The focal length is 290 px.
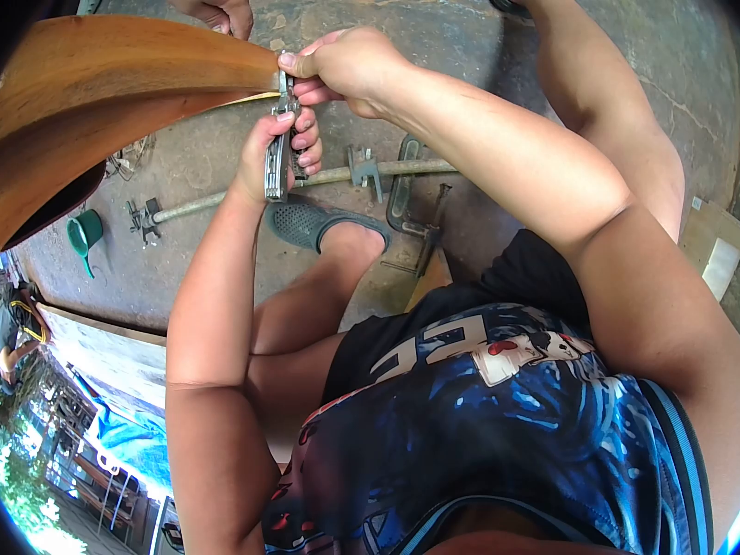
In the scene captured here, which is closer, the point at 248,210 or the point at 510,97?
the point at 248,210

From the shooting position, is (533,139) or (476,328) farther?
(476,328)

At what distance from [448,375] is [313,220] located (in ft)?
1.520

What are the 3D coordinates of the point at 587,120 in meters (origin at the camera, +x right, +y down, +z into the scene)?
(0.261, -0.196, 0.230)

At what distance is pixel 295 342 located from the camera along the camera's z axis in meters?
0.406

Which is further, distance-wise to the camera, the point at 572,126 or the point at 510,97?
the point at 510,97

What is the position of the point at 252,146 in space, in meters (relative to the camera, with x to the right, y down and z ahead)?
(-0.109, -0.121, 0.227)

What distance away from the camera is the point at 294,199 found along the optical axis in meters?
0.617

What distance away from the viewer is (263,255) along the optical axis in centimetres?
71.4

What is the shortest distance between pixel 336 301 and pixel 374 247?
0.157 meters

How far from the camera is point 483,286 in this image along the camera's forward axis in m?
0.397

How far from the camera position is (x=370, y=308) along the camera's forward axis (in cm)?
77.7

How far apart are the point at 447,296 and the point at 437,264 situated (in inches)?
8.19

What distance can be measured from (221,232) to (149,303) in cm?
94.9

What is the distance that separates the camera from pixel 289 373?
1.121 feet

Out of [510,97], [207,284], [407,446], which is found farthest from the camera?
[510,97]

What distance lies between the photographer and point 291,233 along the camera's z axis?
60.4 centimetres

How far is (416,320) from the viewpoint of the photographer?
410 millimetres

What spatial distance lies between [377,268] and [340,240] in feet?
0.625

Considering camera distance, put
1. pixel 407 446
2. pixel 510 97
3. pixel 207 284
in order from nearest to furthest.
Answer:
pixel 407 446, pixel 207 284, pixel 510 97

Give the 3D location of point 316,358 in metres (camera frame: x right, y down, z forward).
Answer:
(-0.072, 0.108, 0.365)

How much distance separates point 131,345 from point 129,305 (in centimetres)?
18.3

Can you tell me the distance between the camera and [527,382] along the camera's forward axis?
0.146m
